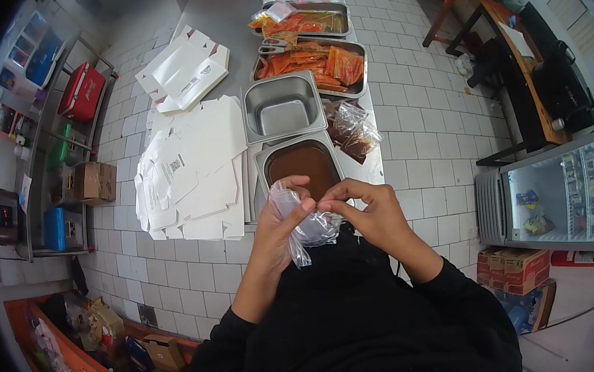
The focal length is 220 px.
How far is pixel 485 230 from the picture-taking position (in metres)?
1.127

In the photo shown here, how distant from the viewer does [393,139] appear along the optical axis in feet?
4.586

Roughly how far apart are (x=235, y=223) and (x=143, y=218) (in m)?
0.299

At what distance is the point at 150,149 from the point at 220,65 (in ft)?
1.065

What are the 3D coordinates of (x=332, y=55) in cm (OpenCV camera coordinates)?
(8.9, -34.8, 51.9)

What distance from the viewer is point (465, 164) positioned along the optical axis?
1.343 meters

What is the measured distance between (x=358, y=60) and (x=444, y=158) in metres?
1.233

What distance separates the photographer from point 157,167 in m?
0.539

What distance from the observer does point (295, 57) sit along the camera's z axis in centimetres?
53.6

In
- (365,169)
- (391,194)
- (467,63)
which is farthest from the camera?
(467,63)

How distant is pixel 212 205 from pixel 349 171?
34.5cm

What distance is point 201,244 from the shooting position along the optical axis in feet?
4.475

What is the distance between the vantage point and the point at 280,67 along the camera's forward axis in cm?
56.3

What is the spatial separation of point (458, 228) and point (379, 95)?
1138 millimetres

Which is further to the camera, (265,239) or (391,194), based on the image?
(265,239)

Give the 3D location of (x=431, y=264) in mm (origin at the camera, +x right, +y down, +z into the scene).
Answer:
(191, 112, 264)

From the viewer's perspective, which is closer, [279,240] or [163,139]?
[279,240]

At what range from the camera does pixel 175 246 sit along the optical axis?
53.94 inches

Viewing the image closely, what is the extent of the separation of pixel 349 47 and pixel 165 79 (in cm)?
60.6

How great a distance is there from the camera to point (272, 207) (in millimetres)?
294

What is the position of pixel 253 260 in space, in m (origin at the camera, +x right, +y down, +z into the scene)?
(-0.062, 0.103, 0.295)

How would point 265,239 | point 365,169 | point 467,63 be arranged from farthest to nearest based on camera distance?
point 467,63 → point 365,169 → point 265,239

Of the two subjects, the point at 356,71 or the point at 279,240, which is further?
the point at 356,71
